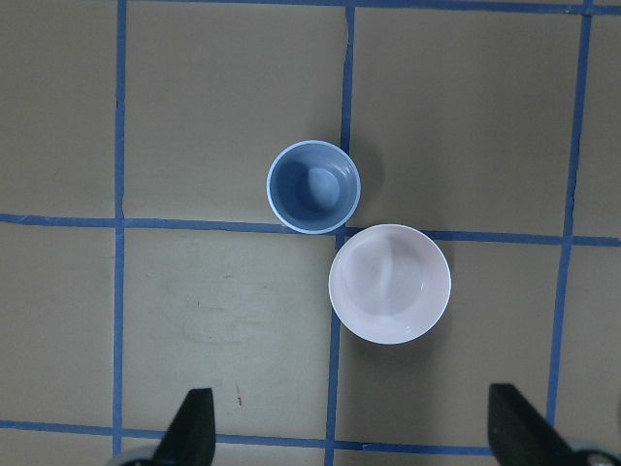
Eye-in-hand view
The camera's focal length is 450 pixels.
### Sighting down the gripper, is the pink bowl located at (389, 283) within 34 millimetres of that line?
no

### What distance along the pointing axis separates the jaws from the pink bowl? [millimetres] Digits only.
321

